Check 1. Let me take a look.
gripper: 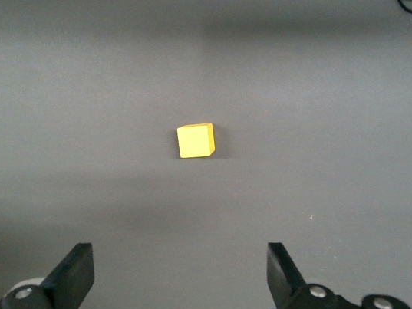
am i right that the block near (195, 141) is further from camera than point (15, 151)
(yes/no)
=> no
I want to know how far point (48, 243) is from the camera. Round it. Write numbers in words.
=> fifty-eight centimetres
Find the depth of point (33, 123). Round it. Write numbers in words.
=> fifty-four centimetres
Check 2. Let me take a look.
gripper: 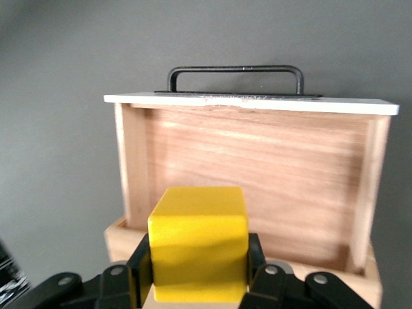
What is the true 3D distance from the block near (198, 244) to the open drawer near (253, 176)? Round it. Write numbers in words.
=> twenty-three centimetres
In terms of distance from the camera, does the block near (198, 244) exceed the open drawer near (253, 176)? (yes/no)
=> no
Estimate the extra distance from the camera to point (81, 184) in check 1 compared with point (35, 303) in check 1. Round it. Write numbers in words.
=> forty-five centimetres
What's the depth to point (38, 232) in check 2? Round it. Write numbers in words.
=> eighty centimetres
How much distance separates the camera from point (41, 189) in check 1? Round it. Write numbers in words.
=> fifty-six centimetres
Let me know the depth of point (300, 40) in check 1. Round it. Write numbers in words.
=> forty-eight centimetres
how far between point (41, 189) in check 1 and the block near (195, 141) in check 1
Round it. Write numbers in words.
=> thirty-three centimetres
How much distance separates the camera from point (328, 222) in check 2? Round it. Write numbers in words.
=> thirty-four centimetres
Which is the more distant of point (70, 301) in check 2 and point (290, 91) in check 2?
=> point (290, 91) in check 2
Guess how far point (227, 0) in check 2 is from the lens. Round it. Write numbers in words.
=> forty centimetres
